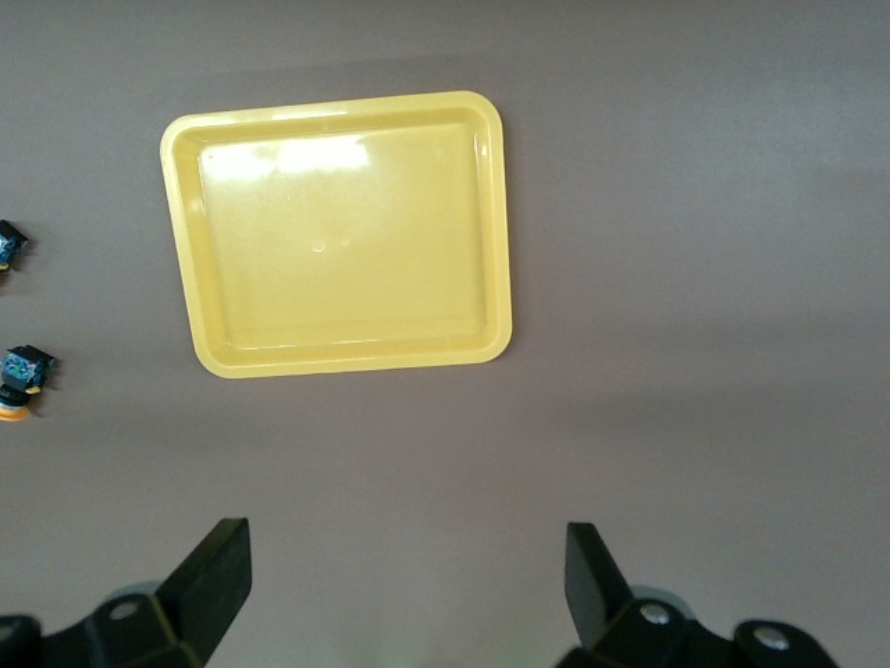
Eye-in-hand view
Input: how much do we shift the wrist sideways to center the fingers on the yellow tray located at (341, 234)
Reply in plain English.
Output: Measured left/right from the fingertips, the yellow tray located at (341, 234) sits 9.8 centimeters left.
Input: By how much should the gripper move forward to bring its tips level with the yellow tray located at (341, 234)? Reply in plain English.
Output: Measured along the approach axis, the fingertips are short of the yellow tray located at (341, 234) by 41.8 centimeters.
